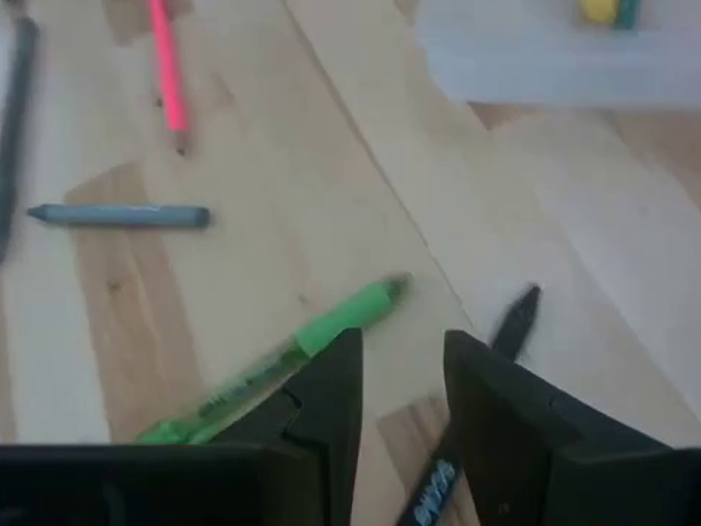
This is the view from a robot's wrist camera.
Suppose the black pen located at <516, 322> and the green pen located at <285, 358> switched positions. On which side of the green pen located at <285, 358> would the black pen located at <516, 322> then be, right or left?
Left.
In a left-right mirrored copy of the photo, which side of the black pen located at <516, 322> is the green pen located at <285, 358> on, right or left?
Right.
